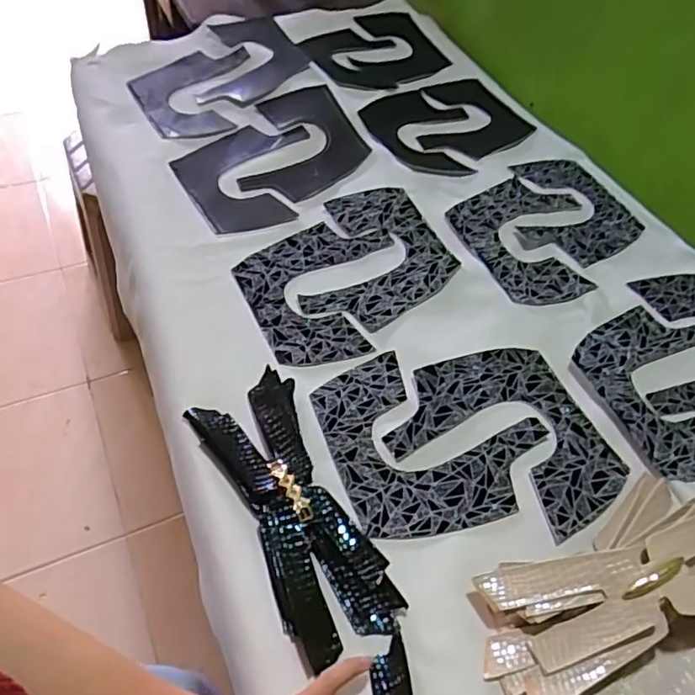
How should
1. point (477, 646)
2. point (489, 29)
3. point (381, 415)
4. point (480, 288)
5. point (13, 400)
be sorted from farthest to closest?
point (13, 400) > point (489, 29) > point (480, 288) > point (381, 415) > point (477, 646)

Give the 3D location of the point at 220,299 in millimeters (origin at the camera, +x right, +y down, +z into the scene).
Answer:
(-137, -51, 634)

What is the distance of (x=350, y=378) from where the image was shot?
57.7 centimetres

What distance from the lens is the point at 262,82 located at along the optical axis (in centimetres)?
83.3

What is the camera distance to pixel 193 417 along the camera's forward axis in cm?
52.9

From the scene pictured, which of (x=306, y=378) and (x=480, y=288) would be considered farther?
(x=480, y=288)

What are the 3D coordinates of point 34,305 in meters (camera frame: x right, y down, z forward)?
(-0.778, -0.106, 1.465)

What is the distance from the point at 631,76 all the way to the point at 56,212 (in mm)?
2160

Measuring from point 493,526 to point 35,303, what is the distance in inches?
53.24

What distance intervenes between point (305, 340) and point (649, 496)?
1.126 feet

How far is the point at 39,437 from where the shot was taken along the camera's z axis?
130.8 cm

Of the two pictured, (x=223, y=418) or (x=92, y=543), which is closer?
(x=223, y=418)

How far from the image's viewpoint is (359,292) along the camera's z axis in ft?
2.114

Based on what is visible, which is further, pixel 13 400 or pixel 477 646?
pixel 13 400

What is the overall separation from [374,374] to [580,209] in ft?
1.191

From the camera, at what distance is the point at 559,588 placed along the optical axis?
1.424 ft

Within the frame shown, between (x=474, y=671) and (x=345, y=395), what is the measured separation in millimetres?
251

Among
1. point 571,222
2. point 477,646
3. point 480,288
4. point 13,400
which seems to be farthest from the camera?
point 13,400

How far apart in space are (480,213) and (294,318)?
25.8 cm

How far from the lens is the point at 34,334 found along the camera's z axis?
1.437m

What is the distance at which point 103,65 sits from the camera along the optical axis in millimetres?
884

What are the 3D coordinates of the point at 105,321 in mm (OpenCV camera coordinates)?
(-601, -64, 1462)

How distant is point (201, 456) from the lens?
1.708 feet
